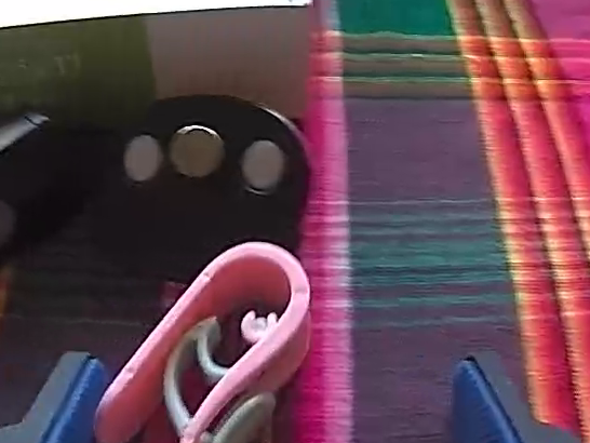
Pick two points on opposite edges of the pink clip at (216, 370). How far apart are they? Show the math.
Physical size: about 2.5 cm
Edge pixels: (158, 324), (270, 412)
Size in the image = sqrt((270 - 158)^2 + (412 - 324)^2) = 142 px
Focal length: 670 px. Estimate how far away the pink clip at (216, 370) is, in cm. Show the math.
Distance = focal length * physical size / size in the image = 670 * 2.5 / 142 = 11.8 cm
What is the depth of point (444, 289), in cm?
13.8
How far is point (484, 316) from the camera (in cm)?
13.3
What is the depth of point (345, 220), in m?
0.150
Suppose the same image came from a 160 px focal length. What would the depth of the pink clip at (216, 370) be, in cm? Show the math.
Distance = focal length * physical size / size in the image = 160 * 2.5 / 142 = 2.8 cm
